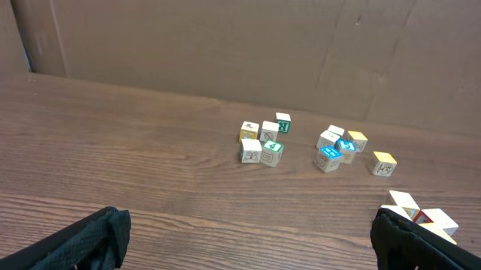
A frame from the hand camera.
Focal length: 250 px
Cutting a strip off one side of this photo to lose the yellow-faced cube at (381, 165) but keep the teal-marked cube at (282, 117), which side should I cut, right or left? right
If a printed copy of the photo were rotated by 180 degrees twice, where would the yellow-faced cube at (381, 165) be, left or right? right
